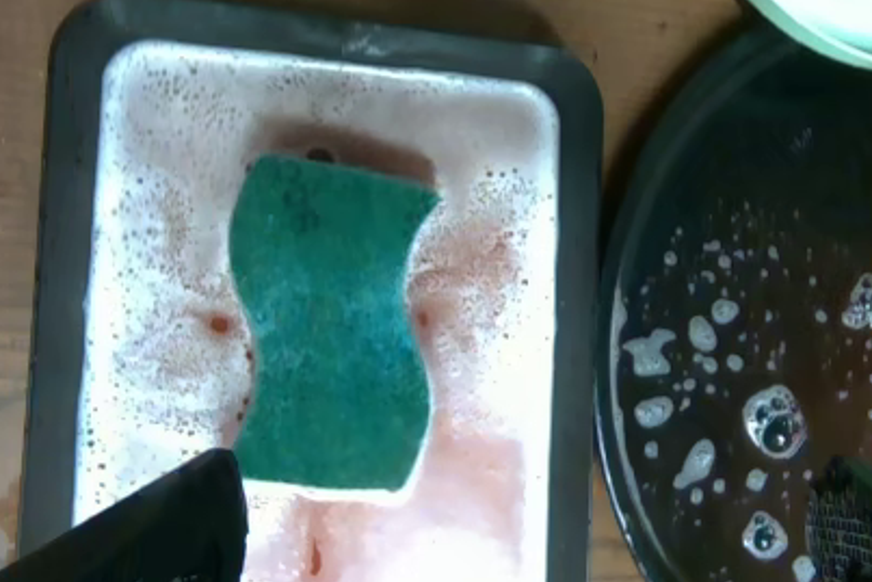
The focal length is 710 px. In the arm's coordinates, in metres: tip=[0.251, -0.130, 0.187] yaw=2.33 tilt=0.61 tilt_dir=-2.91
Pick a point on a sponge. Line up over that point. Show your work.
Sponge: at (334, 325)
Spot straight below the gripper: (372, 360)
Error right in the image ~ -0.013 m
Error up in the image ~ 0.012 m
Image right, in the arm's axes = (cos(yaw), sin(yaw)) = (cos(2.33), sin(2.33)) = (-0.688, 0.725)
Image up, in the arm's axes = (-sin(yaw), cos(yaw)) = (-0.725, -0.688)
Move = error right * image right + error up * image up = -0.013 * (-0.688, 0.725) + 0.012 * (-0.725, -0.688) = (0.000, -0.018) m
Target = tip + move = (0.251, -0.130) + (0.000, -0.018) = (0.251, -0.148) m
Length of the move = sqrt(0.000**2 + (-0.018)**2) = 0.018 m
Lined up before the move (within 0.02 m)? 0.018 < 0.02, so yes
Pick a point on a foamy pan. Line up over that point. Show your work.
Foamy pan: at (72, 286)
Spot straight below the gripper: (372, 360)
Error right in the image ~ -0.100 m
Error up in the image ~ 0.026 m
Image right, in the arm's axes = (cos(yaw), sin(yaw)) = (cos(2.33), sin(2.33)) = (-0.688, 0.725)
Image up, in the arm's axes = (-sin(yaw), cos(yaw)) = (-0.725, -0.688)
Move = error right * image right + error up * image up = -0.100 * (-0.688, 0.725) + 0.026 * (-0.725, -0.688) = (0.050, -0.090) m
Target = tip + move = (0.251, -0.130) + (0.050, -0.090) = (0.301, -0.220) m
Length of the move = sqrt(0.050**2 + (-0.090)**2) = 0.103 m
Lined up before the move (within 0.02 m)? 0.103 >= 0.02, so no
